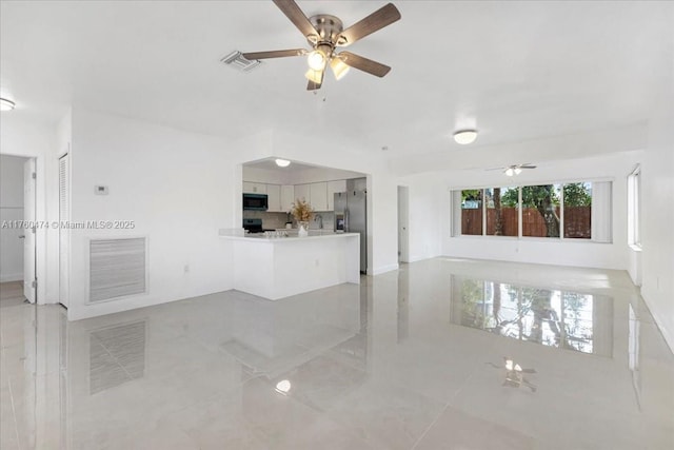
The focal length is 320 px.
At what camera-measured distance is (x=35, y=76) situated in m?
2.98

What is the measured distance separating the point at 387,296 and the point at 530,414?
2.94m

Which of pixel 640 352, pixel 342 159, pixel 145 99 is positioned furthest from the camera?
pixel 342 159

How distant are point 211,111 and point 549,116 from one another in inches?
169

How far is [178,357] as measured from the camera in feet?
9.02

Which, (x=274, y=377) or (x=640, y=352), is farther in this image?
(x=640, y=352)

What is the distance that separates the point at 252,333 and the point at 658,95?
4931 mm

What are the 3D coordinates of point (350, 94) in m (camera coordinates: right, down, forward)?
(0.14, -1.39, 3.42)

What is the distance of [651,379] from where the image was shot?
93.5 inches

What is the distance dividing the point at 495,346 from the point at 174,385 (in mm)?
2745

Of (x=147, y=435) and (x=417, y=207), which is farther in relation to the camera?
(x=417, y=207)

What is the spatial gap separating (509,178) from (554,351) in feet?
22.0

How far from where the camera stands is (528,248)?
8.34 metres

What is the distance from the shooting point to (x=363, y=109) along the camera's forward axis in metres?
3.86

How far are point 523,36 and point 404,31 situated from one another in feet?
2.88

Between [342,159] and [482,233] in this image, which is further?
[482,233]

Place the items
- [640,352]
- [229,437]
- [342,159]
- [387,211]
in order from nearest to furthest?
[229,437], [640,352], [342,159], [387,211]

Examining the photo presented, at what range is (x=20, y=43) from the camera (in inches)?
95.3

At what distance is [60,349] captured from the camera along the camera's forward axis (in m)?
2.97

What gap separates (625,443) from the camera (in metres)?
1.70

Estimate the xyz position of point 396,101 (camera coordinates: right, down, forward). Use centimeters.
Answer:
(67, -139, 364)

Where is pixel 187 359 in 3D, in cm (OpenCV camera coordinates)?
(-126, 114, 271)

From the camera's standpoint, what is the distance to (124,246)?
4.20 metres
